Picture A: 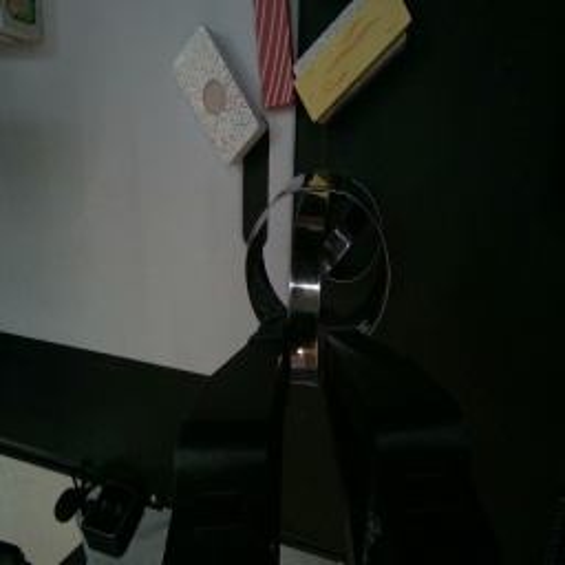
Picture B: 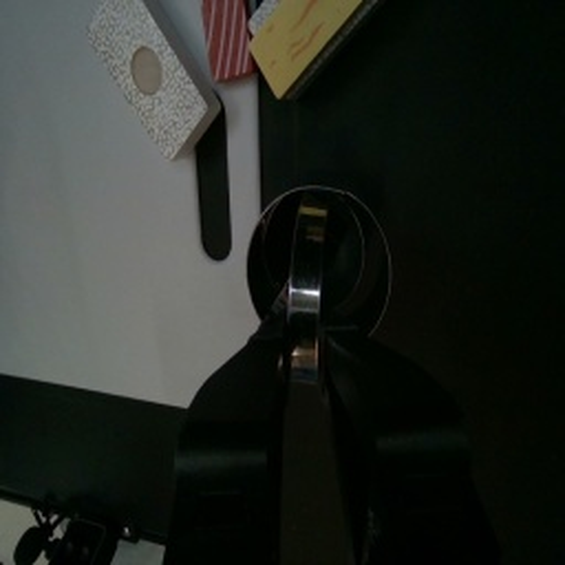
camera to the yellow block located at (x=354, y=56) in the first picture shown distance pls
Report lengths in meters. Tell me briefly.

Estimated at 0.212 meters.

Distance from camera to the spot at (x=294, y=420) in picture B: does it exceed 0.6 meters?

no

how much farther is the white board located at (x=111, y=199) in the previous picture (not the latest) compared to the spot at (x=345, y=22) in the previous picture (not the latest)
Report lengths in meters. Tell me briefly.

Looks like 0.109 meters.

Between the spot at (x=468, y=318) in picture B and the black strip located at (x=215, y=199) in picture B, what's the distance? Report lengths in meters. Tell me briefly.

~0.158 meters

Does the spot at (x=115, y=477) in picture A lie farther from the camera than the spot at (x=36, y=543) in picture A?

no

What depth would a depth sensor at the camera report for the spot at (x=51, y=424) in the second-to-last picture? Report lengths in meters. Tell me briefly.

About 0.407 meters.

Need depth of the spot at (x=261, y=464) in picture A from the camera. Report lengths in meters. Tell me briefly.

0.072 meters, roughly.

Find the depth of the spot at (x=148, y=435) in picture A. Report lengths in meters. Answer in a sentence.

It's 0.363 meters away.

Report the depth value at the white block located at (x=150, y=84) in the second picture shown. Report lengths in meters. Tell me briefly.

Roughly 0.183 meters from the viewpoint.

